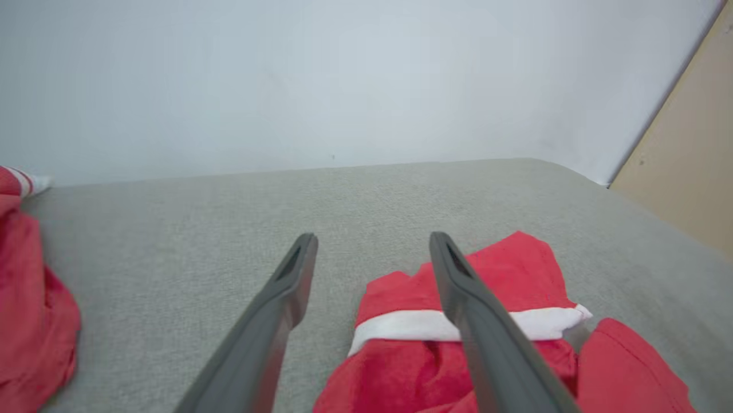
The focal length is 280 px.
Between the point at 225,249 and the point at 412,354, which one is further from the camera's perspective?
the point at 225,249

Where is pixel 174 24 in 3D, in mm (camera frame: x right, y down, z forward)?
(-311, -286, 449)

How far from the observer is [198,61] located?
0.489 meters

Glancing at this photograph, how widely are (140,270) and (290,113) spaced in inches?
17.76

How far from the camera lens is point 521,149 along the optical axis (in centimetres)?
92.0

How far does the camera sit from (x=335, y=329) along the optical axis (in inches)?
7.43

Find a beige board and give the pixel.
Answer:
(682, 149)

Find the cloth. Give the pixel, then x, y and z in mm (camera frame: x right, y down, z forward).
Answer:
(515, 269), at (123, 58, 227)

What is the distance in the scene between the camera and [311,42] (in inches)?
21.15

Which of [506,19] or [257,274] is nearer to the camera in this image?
[257,274]

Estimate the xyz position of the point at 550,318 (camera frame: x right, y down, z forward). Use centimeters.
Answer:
(13.3, 8.6, 19.8)

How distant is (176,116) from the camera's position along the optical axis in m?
0.521

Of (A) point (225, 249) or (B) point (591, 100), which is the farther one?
(B) point (591, 100)

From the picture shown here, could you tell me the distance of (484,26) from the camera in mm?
645

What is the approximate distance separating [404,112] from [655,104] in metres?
1.155

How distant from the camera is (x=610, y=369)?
0.173 m

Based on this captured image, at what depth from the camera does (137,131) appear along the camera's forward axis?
512 mm

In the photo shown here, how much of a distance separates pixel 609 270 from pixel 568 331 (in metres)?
0.127

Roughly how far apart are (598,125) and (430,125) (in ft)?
2.413
